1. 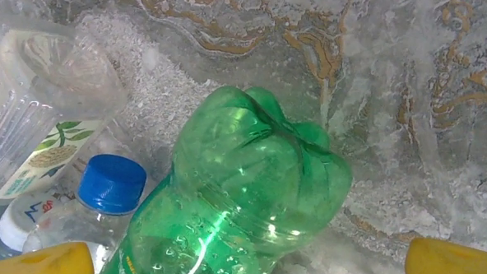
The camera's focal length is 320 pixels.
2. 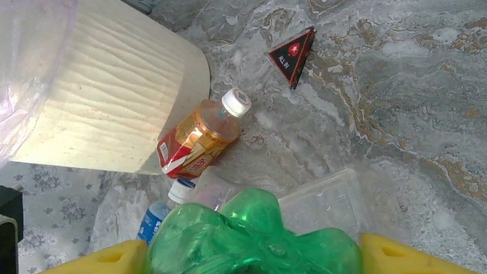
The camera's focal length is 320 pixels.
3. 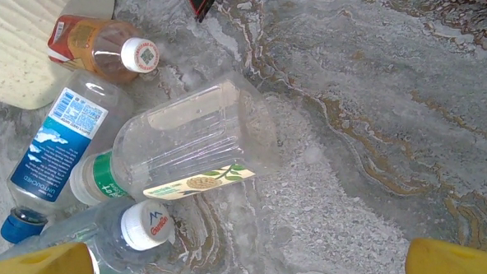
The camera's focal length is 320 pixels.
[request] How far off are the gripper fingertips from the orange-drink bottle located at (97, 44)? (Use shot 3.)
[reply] Estimated at 26.6 cm.
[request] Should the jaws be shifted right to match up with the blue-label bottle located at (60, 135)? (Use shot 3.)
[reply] nope
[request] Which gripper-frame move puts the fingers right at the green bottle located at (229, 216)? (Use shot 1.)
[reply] Estimate: 0.6 cm left, 0.5 cm up and 1.2 cm forward.
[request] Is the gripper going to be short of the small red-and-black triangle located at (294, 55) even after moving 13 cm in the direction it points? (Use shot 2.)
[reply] yep
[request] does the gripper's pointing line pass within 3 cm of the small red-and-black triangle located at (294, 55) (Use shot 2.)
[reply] nope
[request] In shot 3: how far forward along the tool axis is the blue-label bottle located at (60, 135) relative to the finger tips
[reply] The blue-label bottle located at (60, 135) is 16.9 cm ahead.
